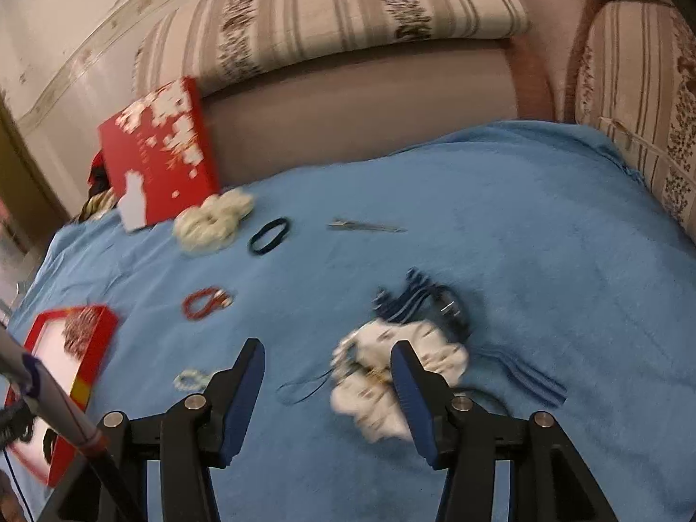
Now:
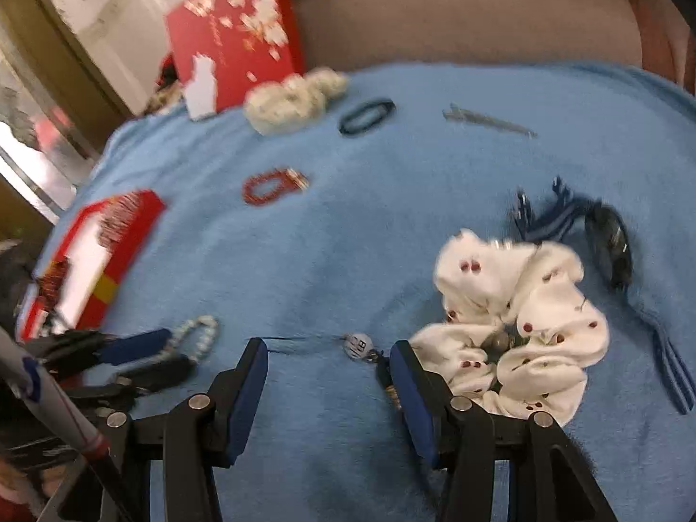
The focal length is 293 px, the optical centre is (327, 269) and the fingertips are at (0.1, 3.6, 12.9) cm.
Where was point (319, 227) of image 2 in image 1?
[243, 335]
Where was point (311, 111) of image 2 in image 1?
[225, 232]
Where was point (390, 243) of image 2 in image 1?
[295, 341]
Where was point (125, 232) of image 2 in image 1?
[89, 344]
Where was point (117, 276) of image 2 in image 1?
[89, 381]
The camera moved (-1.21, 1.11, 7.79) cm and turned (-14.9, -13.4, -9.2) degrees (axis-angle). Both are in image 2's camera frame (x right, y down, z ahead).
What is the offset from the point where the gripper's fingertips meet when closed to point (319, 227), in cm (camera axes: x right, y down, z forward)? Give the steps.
Match in image 1: (243, 335)
Lens distortion: too large to triangulate
Depth ≈ 19.0 cm
Right of the camera = (x − centre x) × depth / focal length = (319 − 327) × 19.0 / 293 = -0.5 cm
Down from the camera = (y − centre y) × depth / focal length = (227 − 269) × 19.0 / 293 = -2.7 cm
Offset = (right, down, depth) − fingertips = (-0.5, -2.7, 19.0) − (0.1, 3.6, 12.9) = (-0.6, -6.3, 6.1) cm
If I closed now, would that point be between the fingertips? no
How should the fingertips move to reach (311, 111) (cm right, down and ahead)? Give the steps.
Match in image 1: (225, 232)
Lens distortion: too large to triangulate
Depth ≈ 27.6 cm
Right of the camera ≈ -1.8 cm
Down from the camera ≈ -16.7 cm
Offset = (right, down, depth) − fingertips = (-1.8, -16.7, 27.6) − (0.1, 3.6, 12.9) = (-1.9, -20.3, 14.7) cm
If I closed now, would that point be between the fingertips? no
